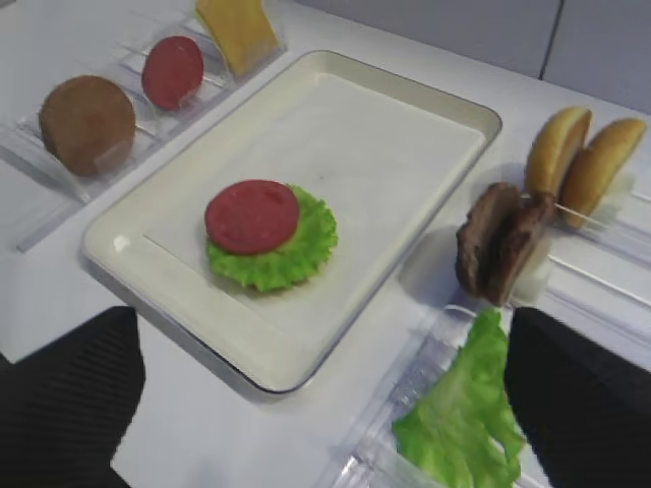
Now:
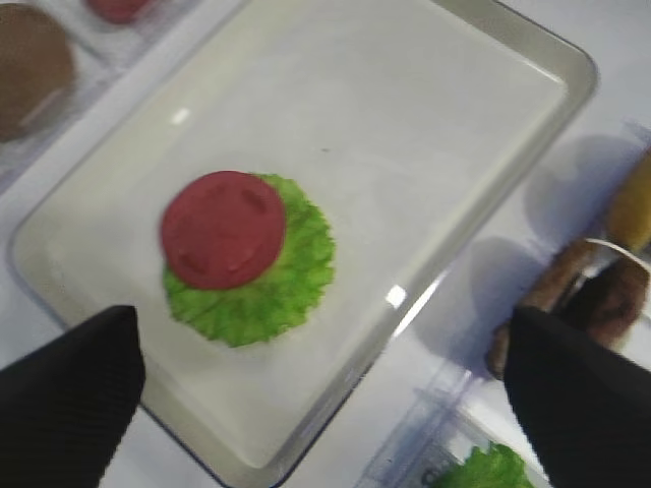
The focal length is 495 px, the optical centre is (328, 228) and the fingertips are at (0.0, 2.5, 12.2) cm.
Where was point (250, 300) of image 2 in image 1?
[275, 262]
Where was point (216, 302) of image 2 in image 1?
[248, 264]
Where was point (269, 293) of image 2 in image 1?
[289, 256]
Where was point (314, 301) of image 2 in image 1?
[325, 258]
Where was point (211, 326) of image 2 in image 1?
[244, 279]
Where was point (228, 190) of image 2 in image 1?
[256, 190]
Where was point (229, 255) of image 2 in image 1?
[259, 229]
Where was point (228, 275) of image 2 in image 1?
[258, 241]
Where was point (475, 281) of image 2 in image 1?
[445, 253]
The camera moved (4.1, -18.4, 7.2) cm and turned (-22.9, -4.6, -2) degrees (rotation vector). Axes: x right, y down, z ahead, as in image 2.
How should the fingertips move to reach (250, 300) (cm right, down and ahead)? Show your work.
Match in image 1: (275, 262)
Lens distortion: small
Corrected for the turn = (275, 262) rotated by (22.9, 4.6, 2) degrees = (316, 57)
Disparity in y = 57 - 300 = -243 px
Pixels from centre = 57 - 228 = -171 px
Depth = (focal length * move down - pixels from centre * move ahead) / disparity = (495 * (-18.4) - (-171) * 7.2) / (-243) = (-9108 - (-1231.2)) / (-243) = -7876.8 / (-243) = 32.4 cm
Right of the camera = (x - centre x) * depth / focal length = (250 - 328) * 32.4 / 495 = -5.1 cm
Down from the camera = (y - centre y) * depth / focal length = (300 - 228) * 32.4 / 495 = 4.7 cm
From the fingertips = (right, down, depth) - fingertips = (-5.1, 4.7, 32.4) - (0.0, 2.5, 12.2) = (-5.1, 2.2, 20.2) cm
Between the fingers? no
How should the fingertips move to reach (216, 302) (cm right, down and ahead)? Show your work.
Match in image 1: (248, 264)
Lens distortion: small
Corrected for the turn = (248, 264) rotated by (22.9, 4.6, 2) degrees = (288, 58)
Disparity in y = 58 - 302 = -244 px
Pixels from centre = 58 - 228 = -170 px
Depth = (focal length * move down - pixels from centre * move ahead) / disparity = (495 * (-18.4) - (-170) * 7.2) / (-244) = (-9108 - (-1224)) / (-244) = -7884 / (-244) = 32.3 cm
Right of the camera = (x - centre x) * depth / focal length = (216 - 328) * 32.3 / 495 = -7.3 cm
Down from the camera = (y - centre y) * depth / focal length = (302 - 228) * 32.3 / 495 = 4.8 cm
From the fingertips = (right, down, depth) - fingertips = (-7.3, 4.8, 32.3) - (0.0, 2.5, 12.2) = (-7.3, 2.3, 20.1) cm
Between the fingers? no
